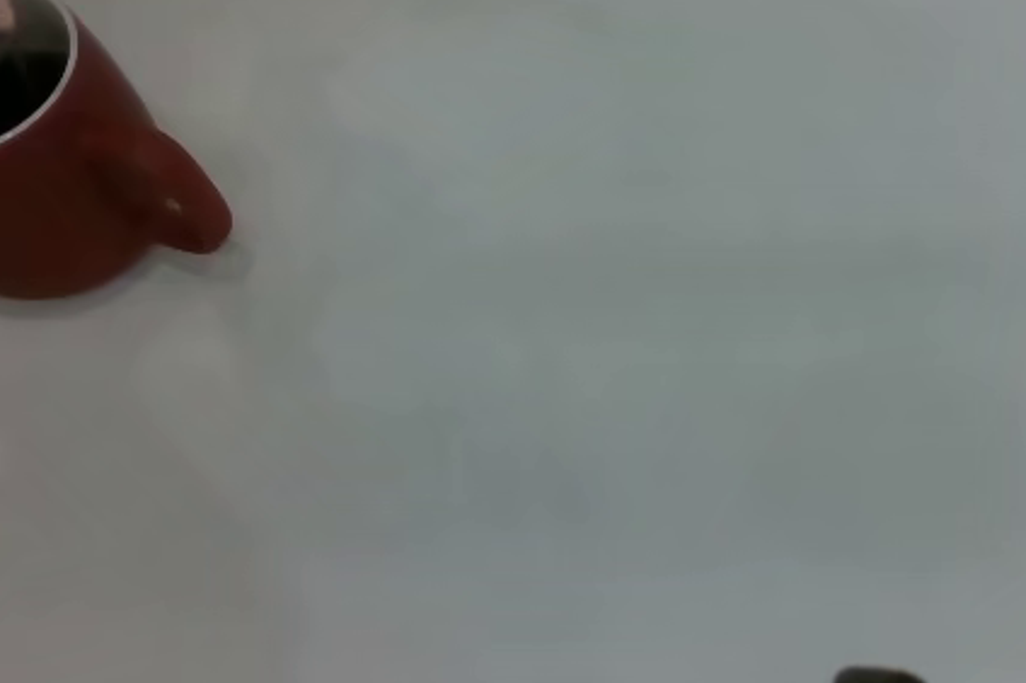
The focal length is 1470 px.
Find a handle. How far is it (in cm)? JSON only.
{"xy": [158, 178], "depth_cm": 52.5}
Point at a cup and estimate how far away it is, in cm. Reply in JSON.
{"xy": [47, 209], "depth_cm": 52.5}
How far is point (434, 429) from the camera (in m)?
0.54
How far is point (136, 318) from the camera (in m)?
0.56
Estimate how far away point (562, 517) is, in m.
0.52
